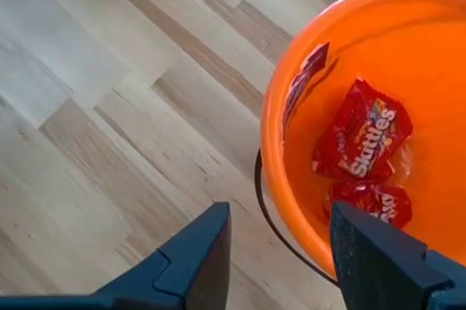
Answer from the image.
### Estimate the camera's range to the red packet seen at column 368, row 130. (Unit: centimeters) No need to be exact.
30 cm

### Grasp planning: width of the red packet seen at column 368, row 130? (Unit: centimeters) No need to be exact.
5 cm

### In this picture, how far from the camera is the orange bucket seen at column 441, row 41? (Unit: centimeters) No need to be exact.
23 cm

